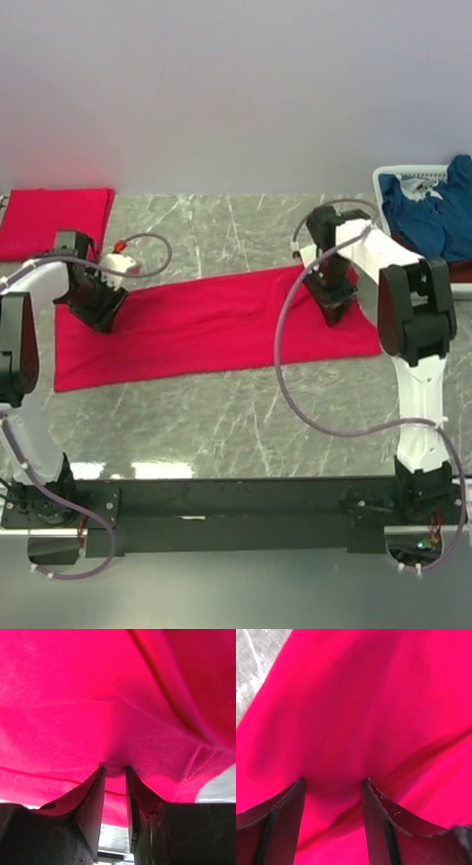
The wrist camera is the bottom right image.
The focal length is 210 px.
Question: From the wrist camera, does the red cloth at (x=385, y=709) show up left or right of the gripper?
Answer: Easy: right.

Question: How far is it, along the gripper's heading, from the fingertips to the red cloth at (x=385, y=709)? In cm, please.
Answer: It's 1.8 centimetres.

